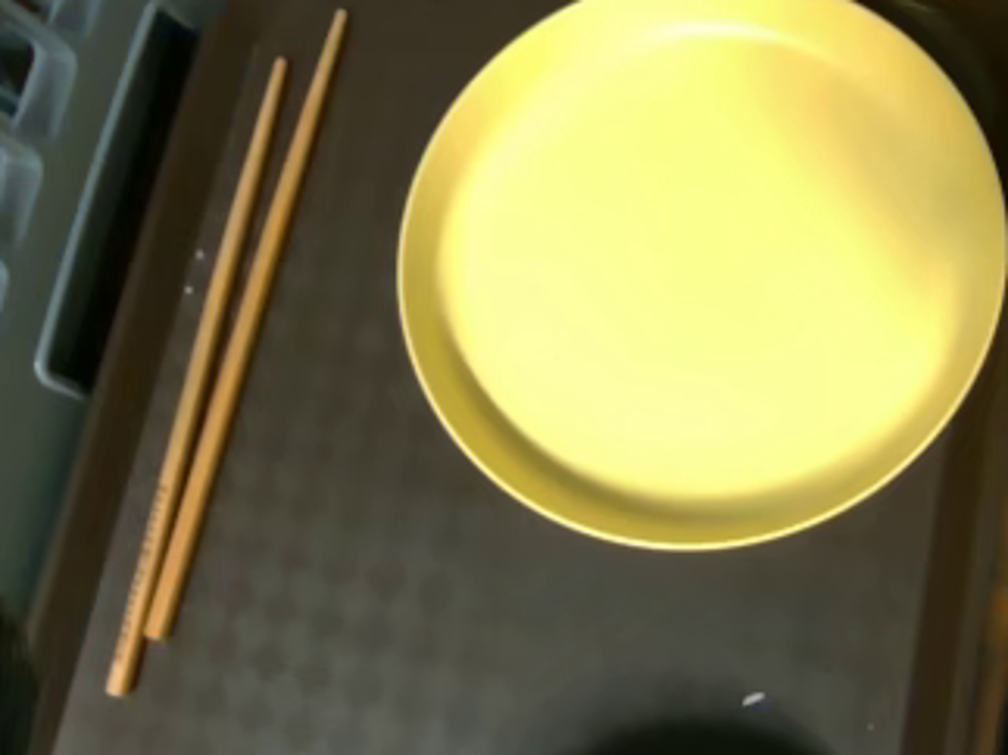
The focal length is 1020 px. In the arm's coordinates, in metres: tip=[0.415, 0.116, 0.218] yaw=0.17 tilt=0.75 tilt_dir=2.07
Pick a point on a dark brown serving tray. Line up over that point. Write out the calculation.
Dark brown serving tray: at (425, 650)
Going straight down, the gripper lands at: (740, 635)
Offset right in the picture ≈ -0.099 m
Offset up in the picture ≈ -0.005 m
Picture right, in the arm's axes = (cos(yaw), sin(yaw)) = (cos(0.17), sin(0.17)) = (0.986, 0.169)
Picture up, in the arm's axes = (-sin(yaw), cos(yaw)) = (-0.169, 0.986)
Move = offset right × picture right + offset up × picture up = -0.099 × (0.986, 0.169) + (-0.005) × (-0.169, 0.986) = (-0.097, -0.022) m
Goal = tip + move = (0.415, 0.116) + (-0.097, -0.022) = (0.318, 0.094) m
Distance to move = √((-0.097)² + (-0.022)²) = 0.099 m
Already lined up (within 0.02 m)? 0.099 ≥ 0.02, so no
